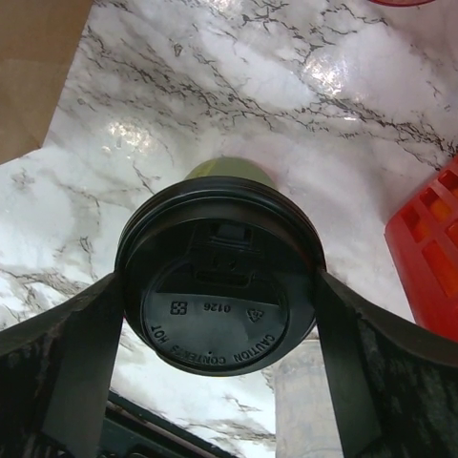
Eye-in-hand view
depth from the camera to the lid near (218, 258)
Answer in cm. Roughly 13 centimetres from the viewpoint.
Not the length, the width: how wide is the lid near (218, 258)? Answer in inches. Around 3 inches, I'd say.
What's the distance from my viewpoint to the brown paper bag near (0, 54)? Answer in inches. Depth: 7 inches.
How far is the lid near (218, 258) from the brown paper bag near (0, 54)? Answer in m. Roughly 0.14 metres in a straight line.
